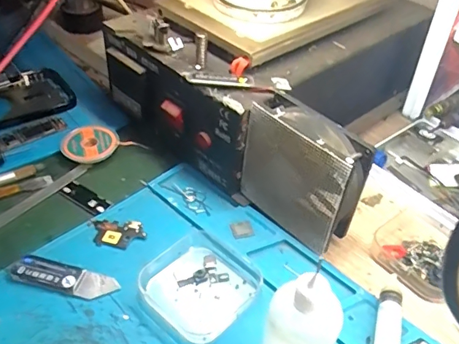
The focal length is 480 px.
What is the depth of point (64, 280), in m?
0.294
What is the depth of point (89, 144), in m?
0.394
